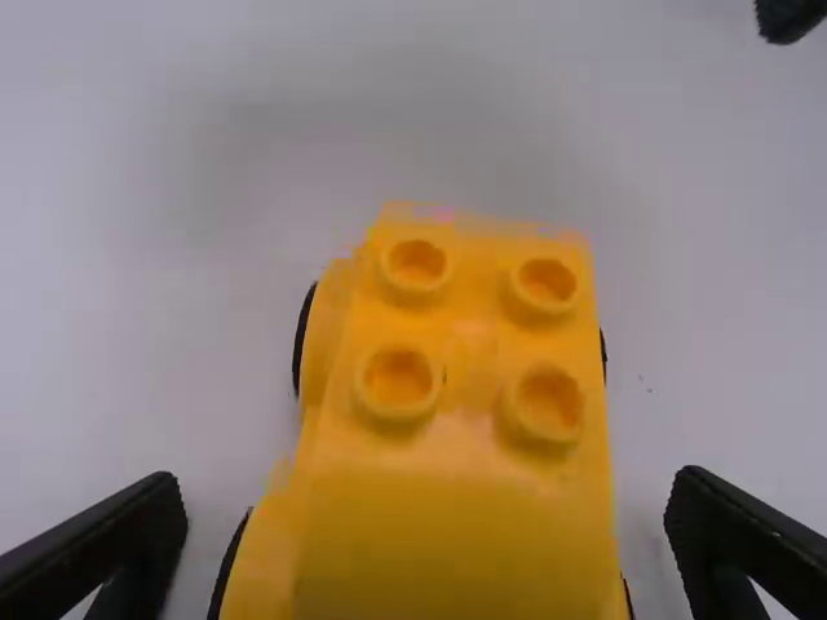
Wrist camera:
How far left or right should I steer the arm to line up with the car located at (465,517) (centimeters)?
Answer: 0.4 centimeters right
